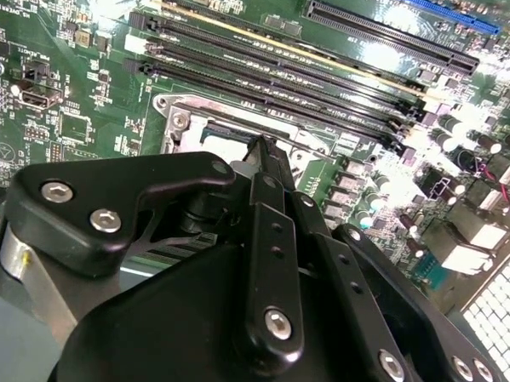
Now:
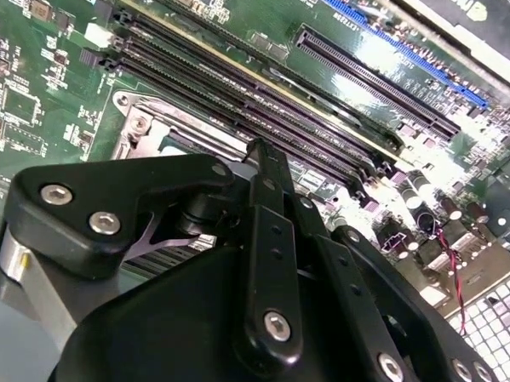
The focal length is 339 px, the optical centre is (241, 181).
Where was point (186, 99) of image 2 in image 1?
[217, 88]
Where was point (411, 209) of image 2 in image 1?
[449, 153]
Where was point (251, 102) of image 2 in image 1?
[276, 79]
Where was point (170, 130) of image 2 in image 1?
[208, 121]
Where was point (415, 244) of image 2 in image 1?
[462, 187]
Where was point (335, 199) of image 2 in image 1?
[373, 158]
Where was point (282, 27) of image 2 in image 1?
[291, 5]
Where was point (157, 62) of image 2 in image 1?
[187, 61]
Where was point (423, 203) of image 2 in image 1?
[460, 146]
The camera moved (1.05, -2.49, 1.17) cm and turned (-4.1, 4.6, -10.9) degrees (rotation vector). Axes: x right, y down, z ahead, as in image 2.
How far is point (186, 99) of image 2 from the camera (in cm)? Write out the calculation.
Match in image 1: (217, 88)
Lens distortion: small
Corrected for the turn = (217, 88) rotated by (4.1, -4.6, 10.9) degrees = (210, 55)
Shift in y = 55 - 99 = -44 px
Pixels from centre = 55 - 181 = -126 px
Depth = (focal length * move down - pixels from centre * move ahead) / shift = (339 * (-2.49) - (-126) * 1.17) / (-44) = (-844.11 - (-147.42)) / (-44) = -696.69 / (-44) = 15.8 cm
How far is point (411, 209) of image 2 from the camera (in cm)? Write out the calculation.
Match in image 1: (449, 153)
Lens distortion: small
Corrected for the turn = (449, 153) rotated by (4.1, -4.6, 10.9) degrees = (418, 166)
Shift in y = 166 - 209 = -43 px
Pixels from centre = 166 - 181 = -15 px
Depth = (focal length * move down - pixels from centre * move ahead) / shift = (339 * (-2.49) - (-15) * 1.17) / (-43) = (-844.11 - (-17.55)) / (-43) = -826.56 / (-43) = 19.2 cm
